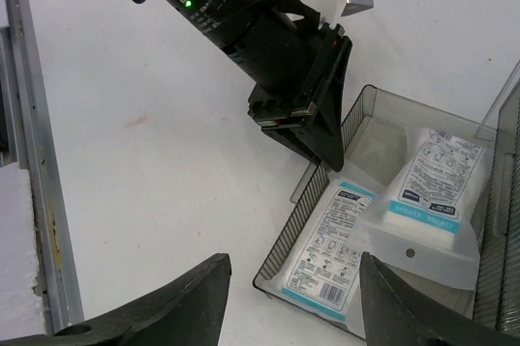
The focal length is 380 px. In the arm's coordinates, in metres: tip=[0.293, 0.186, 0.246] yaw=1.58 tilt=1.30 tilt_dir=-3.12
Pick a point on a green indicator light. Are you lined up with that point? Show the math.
Green indicator light: at (187, 3)
Going straight down, the gripper lands at: (311, 336)
Offset right in the image: about -0.081 m
Offset up in the image: about 0.196 m
Image right, in the arm's axes = (cos(yaw), sin(yaw)) = (cos(1.58), sin(1.58)) = (-0.009, 1.000)
Image up, in the arm's axes = (-sin(yaw), cos(yaw)) = (-1.000, -0.009)
Move = offset right * image right + offset up * image up = -0.081 * (-0.009, 1.000) + 0.196 * (-1.000, -0.009) = (-0.195, -0.083) m
Goal = tip + move = (0.293, 0.186) + (-0.195, -0.083) = (0.098, 0.103) m
Length of the move = sqrt((-0.195)^2 + (-0.083)^2) = 0.212 m
Lined up (within 0.02 m)? 0.212 >= 0.02, so no
